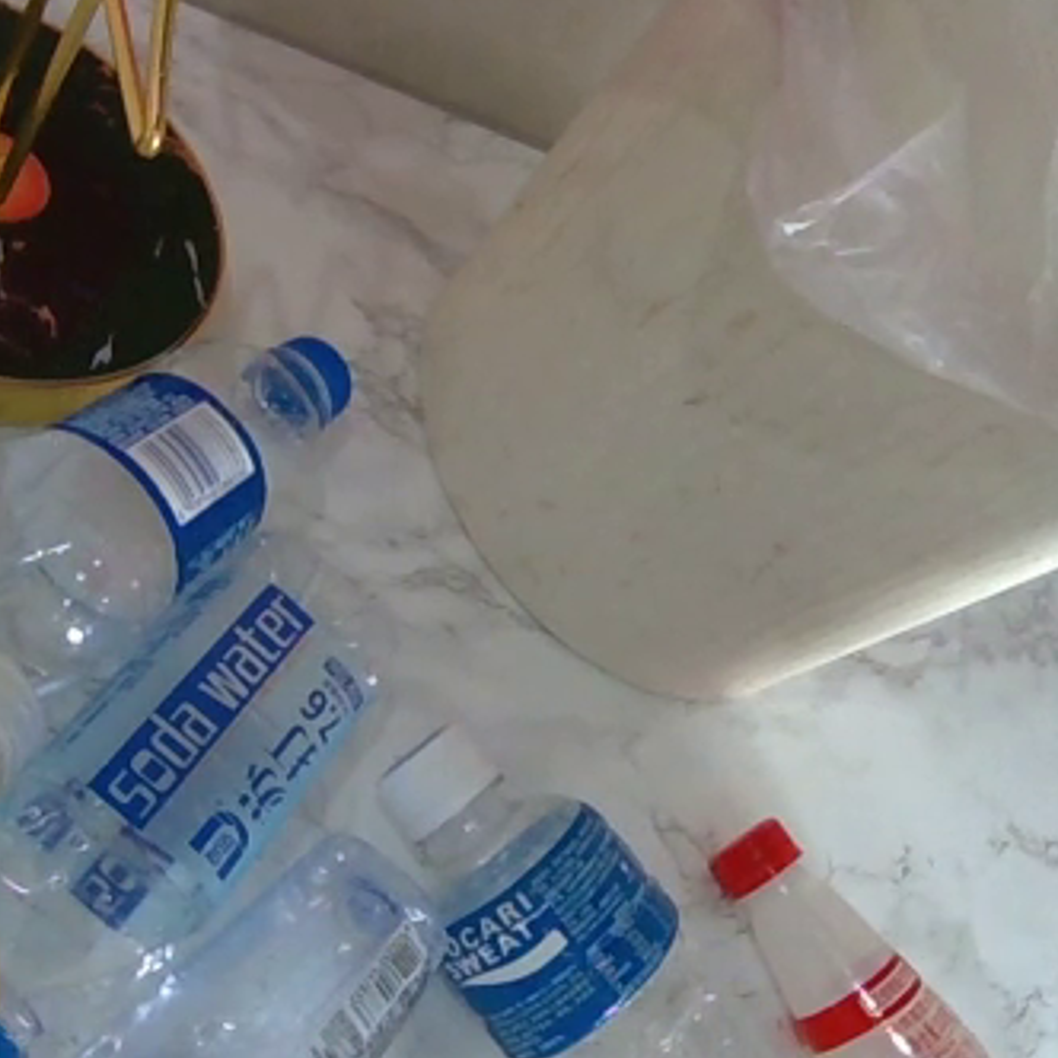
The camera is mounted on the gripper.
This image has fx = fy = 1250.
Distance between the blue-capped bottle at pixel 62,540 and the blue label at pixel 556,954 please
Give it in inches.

6.6 inches

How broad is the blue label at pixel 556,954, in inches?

2.3 inches

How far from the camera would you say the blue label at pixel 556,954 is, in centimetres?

33.6 centimetres

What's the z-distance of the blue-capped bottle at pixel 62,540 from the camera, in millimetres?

306 millimetres

